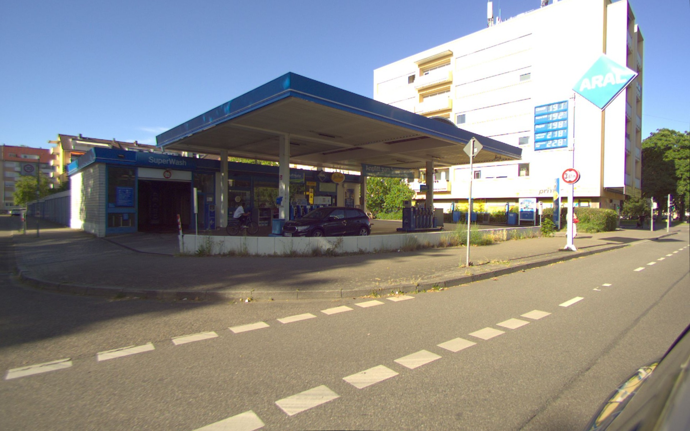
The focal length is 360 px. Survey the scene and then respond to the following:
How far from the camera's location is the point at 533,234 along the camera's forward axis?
19.5 metres

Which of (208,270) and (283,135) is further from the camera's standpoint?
(283,135)

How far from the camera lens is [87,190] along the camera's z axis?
19541mm

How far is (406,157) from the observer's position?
24.0 metres

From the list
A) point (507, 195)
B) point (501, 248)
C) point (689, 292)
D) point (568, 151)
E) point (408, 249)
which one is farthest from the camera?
point (507, 195)

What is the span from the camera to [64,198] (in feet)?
94.7

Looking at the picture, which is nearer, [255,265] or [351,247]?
[255,265]

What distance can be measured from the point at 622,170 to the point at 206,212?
3309 centimetres

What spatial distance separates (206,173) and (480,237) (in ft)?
52.8

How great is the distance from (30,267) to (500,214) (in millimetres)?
33722

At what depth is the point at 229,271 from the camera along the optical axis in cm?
776

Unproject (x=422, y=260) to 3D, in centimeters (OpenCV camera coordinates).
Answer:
(225, 128, 975)

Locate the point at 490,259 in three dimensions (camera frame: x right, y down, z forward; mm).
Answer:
(4159, 1298, 9903)

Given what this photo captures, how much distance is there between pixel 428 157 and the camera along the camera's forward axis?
77.6ft

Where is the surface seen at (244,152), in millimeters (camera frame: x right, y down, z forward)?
(-5739, -3439, 21469)

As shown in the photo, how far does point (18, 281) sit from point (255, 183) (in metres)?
19.2

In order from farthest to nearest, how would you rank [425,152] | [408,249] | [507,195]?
[507,195], [425,152], [408,249]

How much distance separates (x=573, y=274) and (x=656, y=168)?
61.5 m

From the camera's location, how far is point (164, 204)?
28226mm

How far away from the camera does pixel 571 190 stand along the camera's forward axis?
3178cm

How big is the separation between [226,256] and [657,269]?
11.7 m

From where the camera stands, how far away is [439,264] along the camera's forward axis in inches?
358
